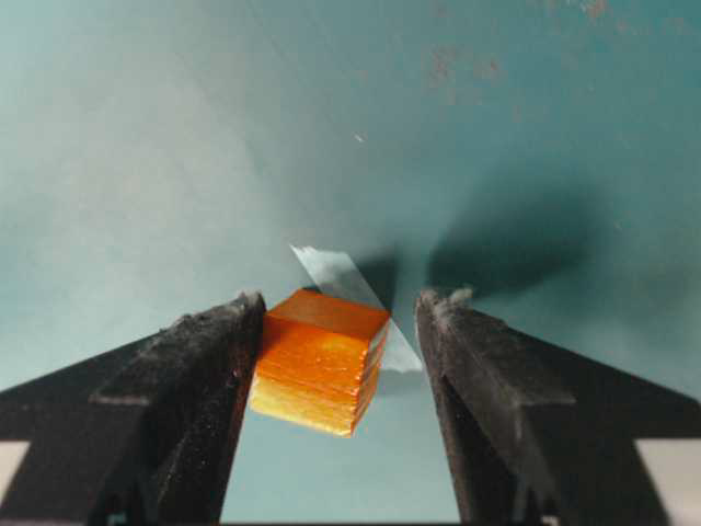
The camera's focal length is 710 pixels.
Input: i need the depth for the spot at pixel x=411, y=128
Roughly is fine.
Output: Its depth is about 15 cm.
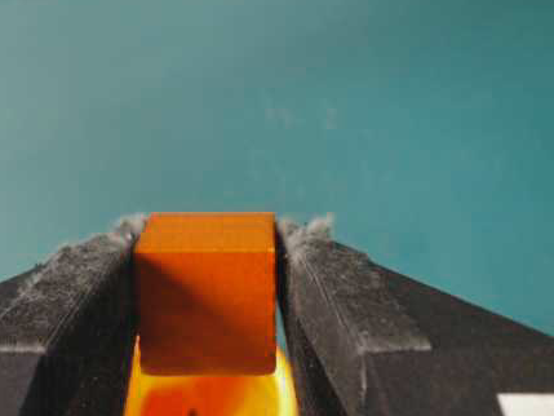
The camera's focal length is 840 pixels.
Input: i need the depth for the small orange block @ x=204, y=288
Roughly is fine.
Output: Its depth is about 15 cm.
